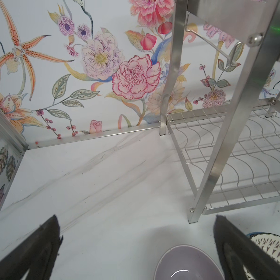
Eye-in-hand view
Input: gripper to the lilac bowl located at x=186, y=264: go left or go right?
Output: Right
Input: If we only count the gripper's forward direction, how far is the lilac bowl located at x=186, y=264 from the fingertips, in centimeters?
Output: Approximately 9.8 centimeters
